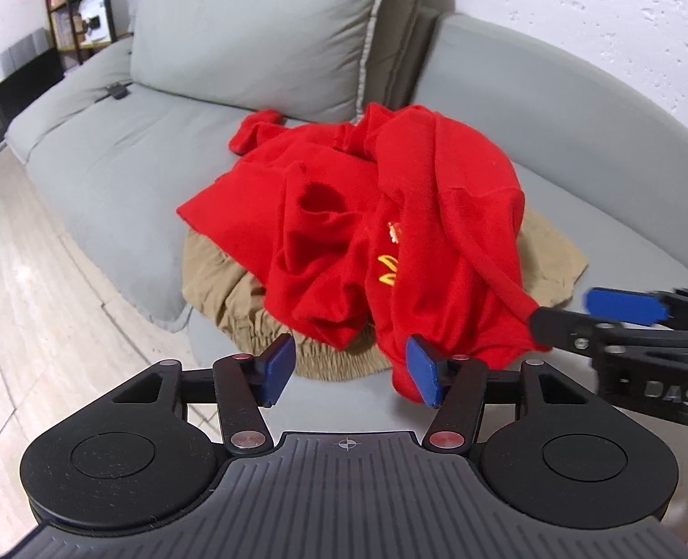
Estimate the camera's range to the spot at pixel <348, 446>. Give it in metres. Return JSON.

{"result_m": 0.064}

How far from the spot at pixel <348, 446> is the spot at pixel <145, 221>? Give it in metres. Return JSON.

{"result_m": 0.516}

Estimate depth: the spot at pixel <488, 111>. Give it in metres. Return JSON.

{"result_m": 0.610}

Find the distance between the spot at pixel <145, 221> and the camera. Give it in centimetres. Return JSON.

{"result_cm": 45.7}

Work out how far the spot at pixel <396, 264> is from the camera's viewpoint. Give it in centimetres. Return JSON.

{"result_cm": 20.0}

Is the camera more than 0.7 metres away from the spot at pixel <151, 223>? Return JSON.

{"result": false}

